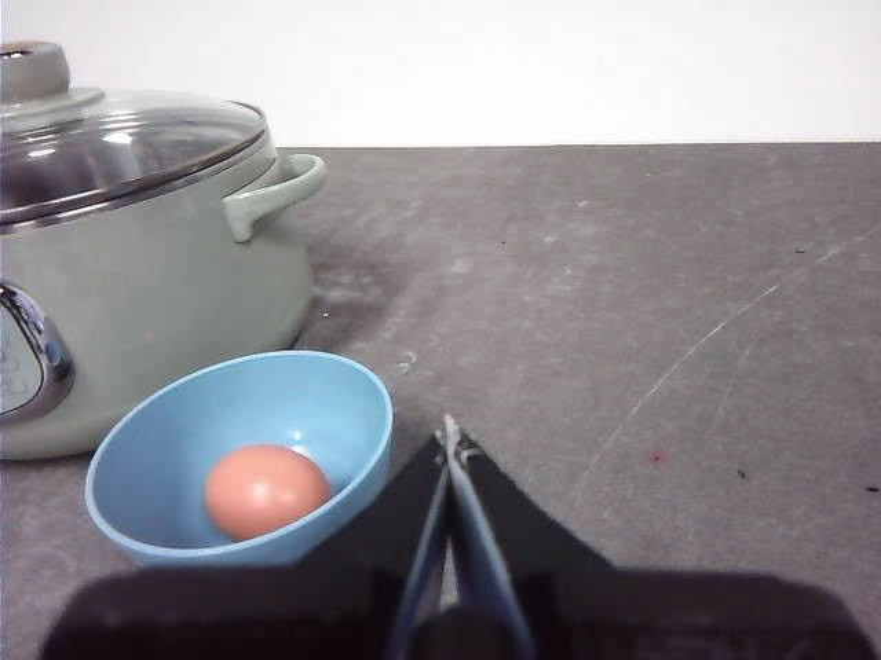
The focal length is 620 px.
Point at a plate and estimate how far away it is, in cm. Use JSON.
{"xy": [331, 398], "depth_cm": 30.1}
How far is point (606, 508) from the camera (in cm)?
27.5
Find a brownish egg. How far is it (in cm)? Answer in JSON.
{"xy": [267, 490], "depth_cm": 25.6}
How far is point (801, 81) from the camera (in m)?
0.651
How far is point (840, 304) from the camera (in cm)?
39.7
